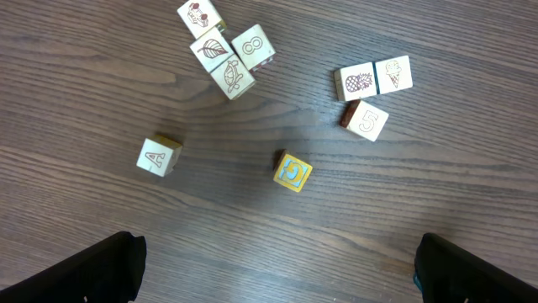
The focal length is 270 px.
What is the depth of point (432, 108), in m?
0.281
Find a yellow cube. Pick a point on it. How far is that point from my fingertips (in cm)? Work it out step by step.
Where the fingertips would meet: at (267, 249), depth ≈ 9.5 cm
Yellow cube: at (294, 169), depth ≈ 26.5 cm
Ahead = object depth − fingertip depth = 26.5 − 9.5 = 17.0 cm
Right of the fingertips ≈ 2.5 cm
Down from the fingertips ≈ -1.7 cm
Total distance = √(ahead² + right² + down²) = √(17.0² + 2.5² + (-1.7)²) = 17.3 cm
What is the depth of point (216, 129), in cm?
29.1
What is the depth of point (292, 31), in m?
0.272
